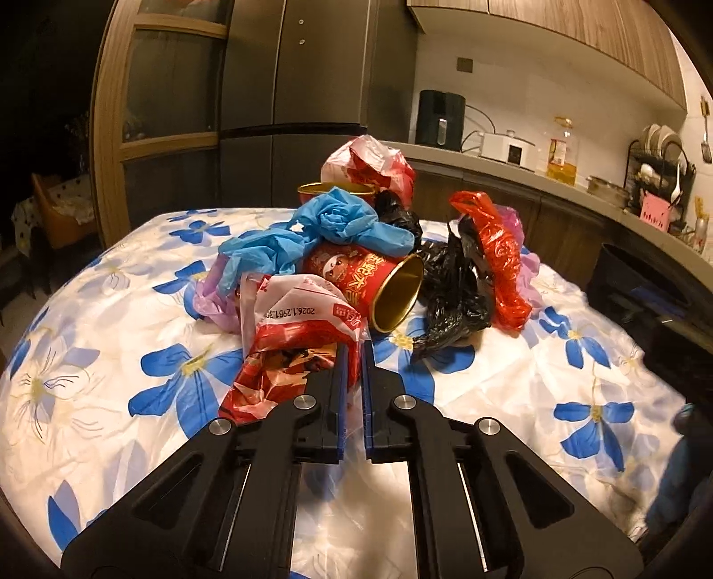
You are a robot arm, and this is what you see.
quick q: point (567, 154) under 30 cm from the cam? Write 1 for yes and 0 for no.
0
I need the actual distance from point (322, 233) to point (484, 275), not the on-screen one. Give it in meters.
roughly 0.134 m
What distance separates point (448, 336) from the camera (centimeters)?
roughly 16.8 cm
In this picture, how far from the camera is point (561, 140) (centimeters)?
roughly 81.9 cm
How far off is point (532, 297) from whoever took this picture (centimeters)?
roughly 24.2 cm
